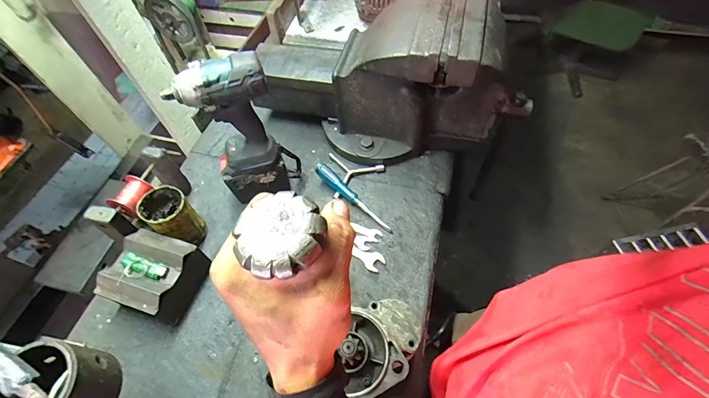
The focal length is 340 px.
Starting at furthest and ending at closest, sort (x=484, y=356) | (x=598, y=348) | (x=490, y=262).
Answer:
(x=490, y=262) → (x=484, y=356) → (x=598, y=348)

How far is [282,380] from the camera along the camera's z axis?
20.6 centimetres

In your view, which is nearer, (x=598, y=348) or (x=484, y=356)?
(x=598, y=348)

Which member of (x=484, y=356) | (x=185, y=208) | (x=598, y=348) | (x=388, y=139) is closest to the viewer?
(x=598, y=348)

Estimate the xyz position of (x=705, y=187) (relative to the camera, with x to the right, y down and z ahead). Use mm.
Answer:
(1640, -55, 1572)

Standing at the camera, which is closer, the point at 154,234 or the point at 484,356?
the point at 484,356

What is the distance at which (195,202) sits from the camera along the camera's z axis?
2.329 feet

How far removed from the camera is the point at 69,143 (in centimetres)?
96.6

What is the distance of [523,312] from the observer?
395 mm

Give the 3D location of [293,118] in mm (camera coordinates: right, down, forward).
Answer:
(-146, -192, 804)

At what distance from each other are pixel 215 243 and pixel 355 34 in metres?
0.503

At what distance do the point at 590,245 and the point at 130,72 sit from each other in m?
1.835

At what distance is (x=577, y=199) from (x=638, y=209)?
0.240 metres

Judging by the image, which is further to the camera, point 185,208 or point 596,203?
point 596,203

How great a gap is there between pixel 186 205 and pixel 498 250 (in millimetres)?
1395

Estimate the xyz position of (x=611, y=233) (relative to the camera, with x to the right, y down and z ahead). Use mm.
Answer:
(1177, 159, 1542)

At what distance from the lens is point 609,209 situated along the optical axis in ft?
5.256

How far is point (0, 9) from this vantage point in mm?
729

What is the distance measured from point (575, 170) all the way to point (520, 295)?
1.640 m

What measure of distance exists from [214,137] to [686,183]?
2049mm

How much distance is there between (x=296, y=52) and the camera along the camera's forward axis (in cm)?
73.4

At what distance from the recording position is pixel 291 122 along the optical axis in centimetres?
81.1

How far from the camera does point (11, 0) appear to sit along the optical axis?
2.418 ft
